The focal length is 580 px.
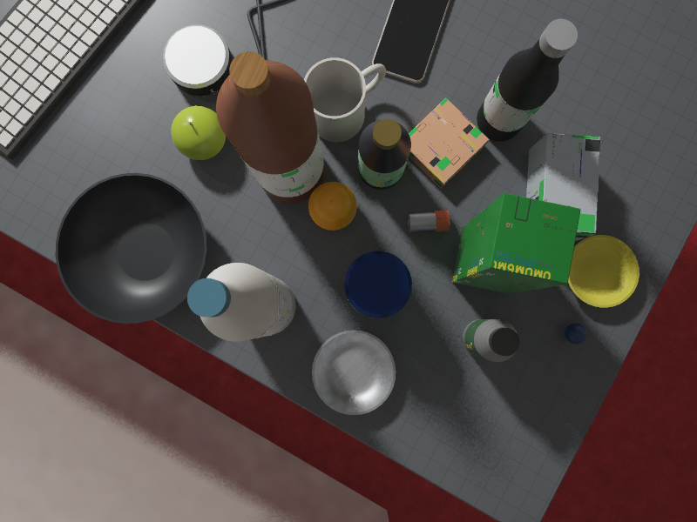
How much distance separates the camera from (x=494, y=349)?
622 mm

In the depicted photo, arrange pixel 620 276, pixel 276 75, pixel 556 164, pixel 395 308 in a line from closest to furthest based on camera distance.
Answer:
pixel 276 75, pixel 395 308, pixel 556 164, pixel 620 276

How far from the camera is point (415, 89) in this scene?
0.77 m

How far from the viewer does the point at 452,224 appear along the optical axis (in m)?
0.76

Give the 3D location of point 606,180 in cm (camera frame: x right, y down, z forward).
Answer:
(33.5, -10.5, 75.9)

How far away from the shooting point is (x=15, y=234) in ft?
2.49

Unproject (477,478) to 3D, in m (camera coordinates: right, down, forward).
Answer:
(0.159, 0.269, 0.724)

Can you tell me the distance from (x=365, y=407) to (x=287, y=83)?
0.40m

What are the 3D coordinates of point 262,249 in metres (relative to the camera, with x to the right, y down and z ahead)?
(-0.111, -0.015, 0.755)

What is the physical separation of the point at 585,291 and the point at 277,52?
50.8cm

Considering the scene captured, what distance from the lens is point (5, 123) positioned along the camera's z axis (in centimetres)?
75.7

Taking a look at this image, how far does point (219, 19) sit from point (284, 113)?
0.37m

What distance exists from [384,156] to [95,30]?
0.44 meters

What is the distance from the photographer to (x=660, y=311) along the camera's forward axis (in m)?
1.63

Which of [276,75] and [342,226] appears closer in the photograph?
[276,75]

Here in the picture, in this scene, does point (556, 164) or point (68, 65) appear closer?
point (556, 164)

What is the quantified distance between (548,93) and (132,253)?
535mm

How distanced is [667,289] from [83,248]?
5.016ft

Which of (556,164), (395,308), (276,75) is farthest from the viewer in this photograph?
(556,164)

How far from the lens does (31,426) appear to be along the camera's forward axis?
3.092 ft

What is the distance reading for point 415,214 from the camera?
0.73 metres

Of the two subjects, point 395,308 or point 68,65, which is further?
point 68,65

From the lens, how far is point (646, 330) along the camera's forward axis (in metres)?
1.63
